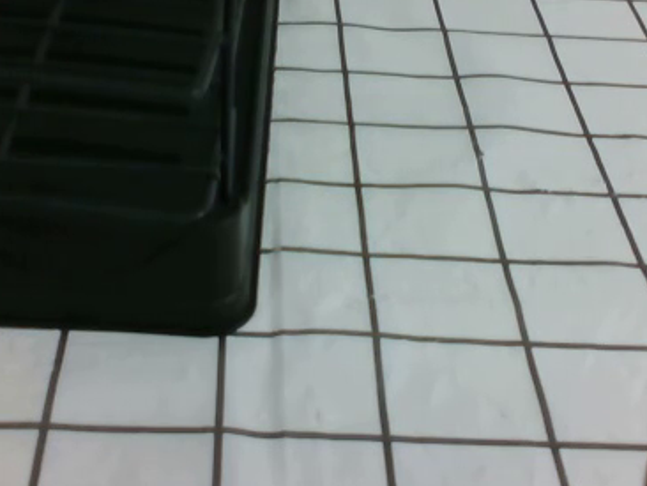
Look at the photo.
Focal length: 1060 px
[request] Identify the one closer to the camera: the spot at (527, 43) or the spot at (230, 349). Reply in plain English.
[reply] Between the spot at (527, 43) and the spot at (230, 349), the one closer to the camera is the spot at (230, 349).
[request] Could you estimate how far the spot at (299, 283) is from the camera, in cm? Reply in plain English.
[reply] Measured from the camera, the spot at (299, 283) is 38.2 cm away.
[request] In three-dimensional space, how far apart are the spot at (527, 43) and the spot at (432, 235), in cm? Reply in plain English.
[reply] The real-world distance between the spot at (527, 43) and the spot at (432, 235) is approximately 16.2 cm.
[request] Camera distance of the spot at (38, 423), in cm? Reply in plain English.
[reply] In this image, the depth of the spot at (38, 423) is roughly 32.7 cm.
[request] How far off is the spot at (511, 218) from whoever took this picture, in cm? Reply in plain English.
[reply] The distance between the lens and the spot at (511, 218) is 42.5 cm.
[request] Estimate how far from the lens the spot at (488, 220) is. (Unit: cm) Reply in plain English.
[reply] The camera is separated from the spot at (488, 220) by 42.3 cm.
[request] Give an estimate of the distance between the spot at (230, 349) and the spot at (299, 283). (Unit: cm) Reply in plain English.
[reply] Between the spot at (230, 349) and the spot at (299, 283), the distance is 4.0 cm.
